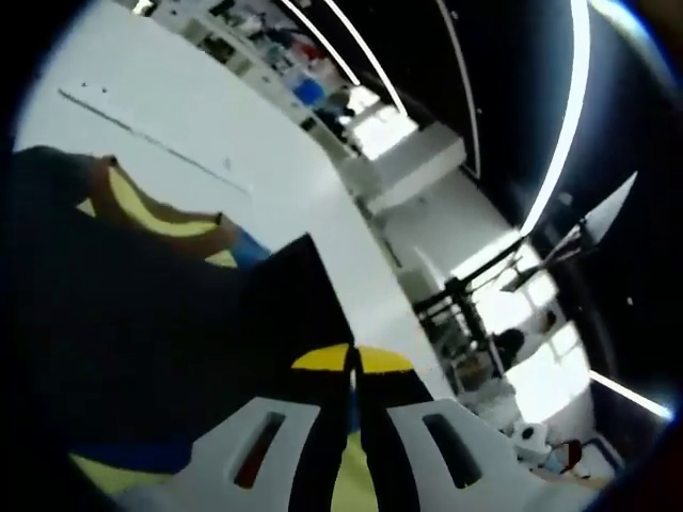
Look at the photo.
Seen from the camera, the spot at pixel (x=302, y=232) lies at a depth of 30.7 centimeters.
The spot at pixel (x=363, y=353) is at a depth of 10.4 centimeters.
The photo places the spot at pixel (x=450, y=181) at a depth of 446.8 centimeters.
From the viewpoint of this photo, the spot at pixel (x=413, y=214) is 461.2 centimeters away.
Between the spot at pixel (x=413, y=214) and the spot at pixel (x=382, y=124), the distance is 227.2 centimeters.
